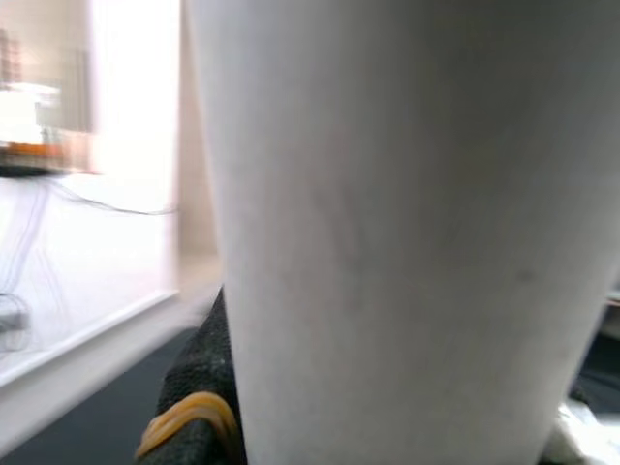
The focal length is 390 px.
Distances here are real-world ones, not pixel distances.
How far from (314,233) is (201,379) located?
1.36 inches

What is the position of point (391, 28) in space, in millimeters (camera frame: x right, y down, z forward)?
(9, -22, 44)

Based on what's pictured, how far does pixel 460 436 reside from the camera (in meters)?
0.061

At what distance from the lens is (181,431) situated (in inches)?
2.44

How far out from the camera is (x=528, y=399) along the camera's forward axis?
61mm

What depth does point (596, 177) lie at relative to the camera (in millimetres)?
49

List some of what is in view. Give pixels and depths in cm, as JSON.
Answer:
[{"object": "leg", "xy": [387, 212], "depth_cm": 5.1}]

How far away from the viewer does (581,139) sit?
48 millimetres

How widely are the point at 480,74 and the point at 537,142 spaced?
0.037 feet

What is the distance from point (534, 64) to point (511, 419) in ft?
0.172

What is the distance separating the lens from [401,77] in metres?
0.046

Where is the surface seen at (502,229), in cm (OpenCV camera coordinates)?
(2.5, 0.0, 5.0)

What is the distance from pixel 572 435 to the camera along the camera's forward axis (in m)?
0.065

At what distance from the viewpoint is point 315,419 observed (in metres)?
0.063
